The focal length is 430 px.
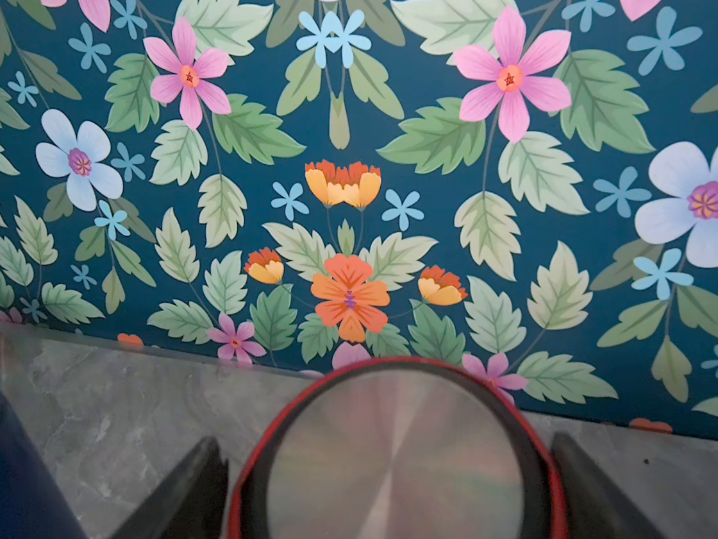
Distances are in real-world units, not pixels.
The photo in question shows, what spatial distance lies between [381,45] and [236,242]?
0.676 feet

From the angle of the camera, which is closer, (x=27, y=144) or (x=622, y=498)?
(x=622, y=498)

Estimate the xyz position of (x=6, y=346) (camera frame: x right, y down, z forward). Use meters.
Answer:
(-0.367, 0.072, 0.473)

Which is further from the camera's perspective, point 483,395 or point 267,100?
point 267,100

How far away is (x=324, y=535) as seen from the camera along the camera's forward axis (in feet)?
0.257

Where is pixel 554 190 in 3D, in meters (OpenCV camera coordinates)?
(0.135, -0.052, 0.290)

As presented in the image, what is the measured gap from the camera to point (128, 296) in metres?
0.462

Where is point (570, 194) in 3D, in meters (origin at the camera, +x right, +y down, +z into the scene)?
(0.145, -0.049, 0.288)

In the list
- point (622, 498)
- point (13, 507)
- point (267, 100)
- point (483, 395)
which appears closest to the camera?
point (622, 498)

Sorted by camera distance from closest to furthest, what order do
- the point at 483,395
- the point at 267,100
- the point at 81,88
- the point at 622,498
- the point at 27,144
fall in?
1. the point at 622,498
2. the point at 483,395
3. the point at 267,100
4. the point at 81,88
5. the point at 27,144

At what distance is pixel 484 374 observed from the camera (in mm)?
385

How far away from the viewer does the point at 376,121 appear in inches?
11.77

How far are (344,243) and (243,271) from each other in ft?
0.348

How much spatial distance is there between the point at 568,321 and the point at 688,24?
20.2 cm

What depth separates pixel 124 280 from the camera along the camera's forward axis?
1.483 ft

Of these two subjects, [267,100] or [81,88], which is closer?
[267,100]

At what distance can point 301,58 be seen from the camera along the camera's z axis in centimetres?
29.1

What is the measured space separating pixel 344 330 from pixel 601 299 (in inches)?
8.33

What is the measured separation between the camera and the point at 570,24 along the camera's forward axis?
0.778ft

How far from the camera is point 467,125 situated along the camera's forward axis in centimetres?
28.3

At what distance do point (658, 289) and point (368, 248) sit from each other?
0.212 m

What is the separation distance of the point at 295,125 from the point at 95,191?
0.219m

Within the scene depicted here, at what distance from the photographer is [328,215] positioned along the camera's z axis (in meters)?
0.350
